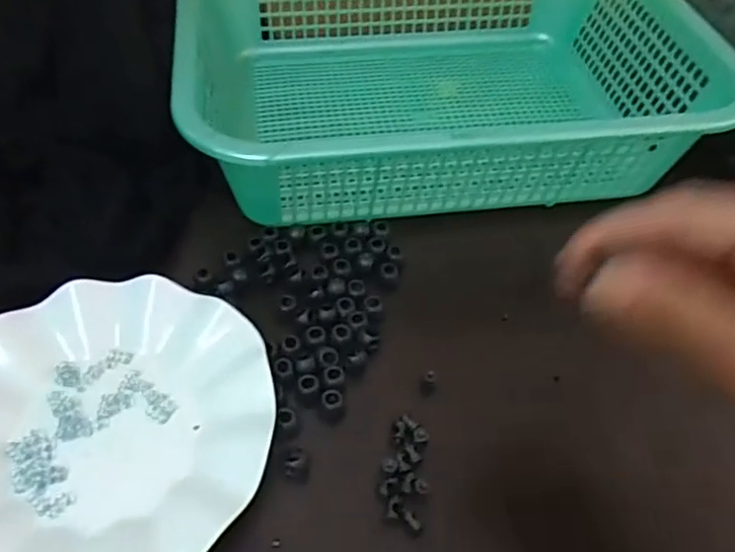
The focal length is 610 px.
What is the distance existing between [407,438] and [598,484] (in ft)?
0.520

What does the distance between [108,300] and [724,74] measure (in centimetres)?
44.3

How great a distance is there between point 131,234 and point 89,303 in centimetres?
6.6

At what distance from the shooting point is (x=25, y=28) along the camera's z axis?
39.6 centimetres

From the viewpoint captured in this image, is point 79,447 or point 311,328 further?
point 311,328

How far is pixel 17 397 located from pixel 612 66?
522mm

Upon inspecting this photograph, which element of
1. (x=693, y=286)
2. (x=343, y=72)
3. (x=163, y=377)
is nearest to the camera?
(x=693, y=286)

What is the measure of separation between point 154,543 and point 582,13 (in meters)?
0.557

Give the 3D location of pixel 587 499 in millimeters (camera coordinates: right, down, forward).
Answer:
(147, 149, 419)

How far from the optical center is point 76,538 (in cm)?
29.7

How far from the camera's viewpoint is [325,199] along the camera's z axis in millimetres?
412

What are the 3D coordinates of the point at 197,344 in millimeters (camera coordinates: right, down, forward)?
(-103, 41, 363)

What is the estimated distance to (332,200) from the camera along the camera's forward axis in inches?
16.31

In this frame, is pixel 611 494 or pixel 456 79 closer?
pixel 611 494

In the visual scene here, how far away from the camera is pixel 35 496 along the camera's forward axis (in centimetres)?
30.7

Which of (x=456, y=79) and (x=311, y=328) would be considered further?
(x=456, y=79)

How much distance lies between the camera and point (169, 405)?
1.137ft

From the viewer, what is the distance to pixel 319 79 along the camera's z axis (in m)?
0.547

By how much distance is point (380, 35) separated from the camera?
0.586 meters

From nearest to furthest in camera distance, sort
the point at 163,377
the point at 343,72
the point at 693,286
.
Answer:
the point at 693,286
the point at 163,377
the point at 343,72

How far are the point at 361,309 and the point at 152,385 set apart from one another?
0.136 m

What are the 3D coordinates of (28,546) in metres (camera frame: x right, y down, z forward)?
(-0.165, 0.131, 0.289)

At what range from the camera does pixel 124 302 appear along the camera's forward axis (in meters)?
0.374
